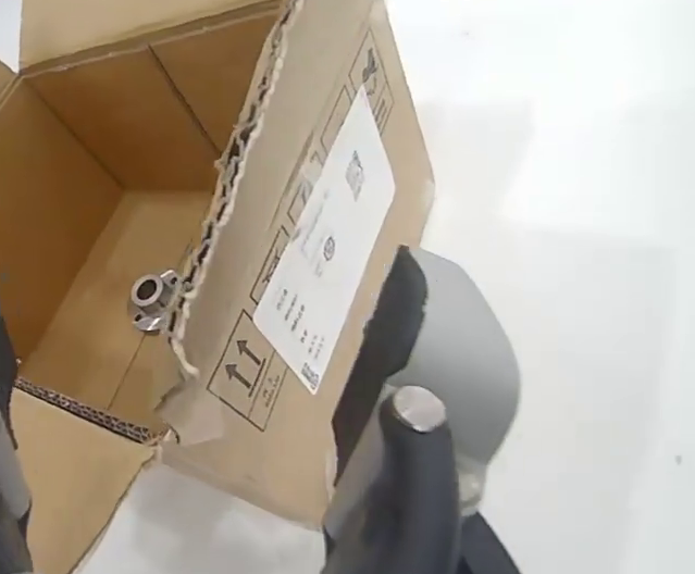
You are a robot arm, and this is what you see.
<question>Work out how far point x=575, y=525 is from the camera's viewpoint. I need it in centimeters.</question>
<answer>around 25.3 cm</answer>
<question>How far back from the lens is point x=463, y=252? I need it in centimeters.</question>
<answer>around 34.4 cm</answer>
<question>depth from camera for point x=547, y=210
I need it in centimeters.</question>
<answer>around 34.6 cm</answer>
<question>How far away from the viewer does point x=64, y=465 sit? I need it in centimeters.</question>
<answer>around 15.6 cm</answer>
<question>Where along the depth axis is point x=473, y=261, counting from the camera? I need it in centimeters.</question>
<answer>around 33.9 cm</answer>
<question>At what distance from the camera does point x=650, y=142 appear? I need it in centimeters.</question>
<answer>around 35.1 cm</answer>
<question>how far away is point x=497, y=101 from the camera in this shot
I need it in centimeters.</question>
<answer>around 40.0 cm</answer>
